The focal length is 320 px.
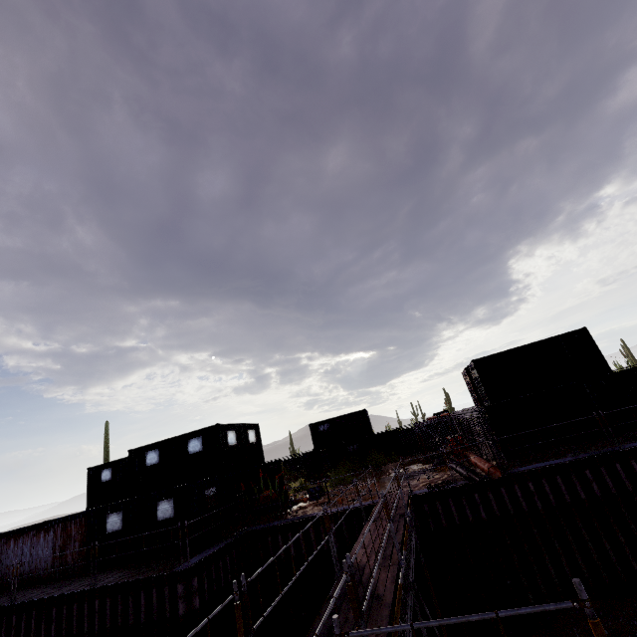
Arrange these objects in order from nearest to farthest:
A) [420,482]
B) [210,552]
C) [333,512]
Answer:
1. [210,552]
2. [333,512]
3. [420,482]

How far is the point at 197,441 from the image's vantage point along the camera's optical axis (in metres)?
17.7

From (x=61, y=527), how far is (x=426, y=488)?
697 inches

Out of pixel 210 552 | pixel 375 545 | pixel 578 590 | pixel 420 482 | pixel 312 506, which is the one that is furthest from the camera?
pixel 312 506

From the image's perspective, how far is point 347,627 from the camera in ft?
16.4

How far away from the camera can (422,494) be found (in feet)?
42.6

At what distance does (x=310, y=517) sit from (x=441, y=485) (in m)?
5.98

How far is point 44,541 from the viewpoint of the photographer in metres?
15.7

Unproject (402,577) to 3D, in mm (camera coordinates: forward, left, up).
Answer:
(6410, -1693, -5218)

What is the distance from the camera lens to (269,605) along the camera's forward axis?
13.4 m

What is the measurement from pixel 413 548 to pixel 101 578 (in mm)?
12723

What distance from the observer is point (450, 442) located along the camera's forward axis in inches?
791

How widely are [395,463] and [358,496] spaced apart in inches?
702

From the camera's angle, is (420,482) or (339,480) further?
(339,480)

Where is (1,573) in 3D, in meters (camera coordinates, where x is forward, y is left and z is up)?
(15.89, 15.82, -12.74)

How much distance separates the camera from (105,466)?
2181cm

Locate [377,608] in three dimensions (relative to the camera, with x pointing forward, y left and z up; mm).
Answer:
(5363, -997, -4886)

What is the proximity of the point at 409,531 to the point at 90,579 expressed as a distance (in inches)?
535

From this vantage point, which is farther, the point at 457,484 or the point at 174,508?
the point at 174,508

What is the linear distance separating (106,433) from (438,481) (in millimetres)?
30528

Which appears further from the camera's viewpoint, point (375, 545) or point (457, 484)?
point (457, 484)

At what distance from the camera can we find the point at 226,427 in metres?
18.3

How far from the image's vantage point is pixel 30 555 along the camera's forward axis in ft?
51.5
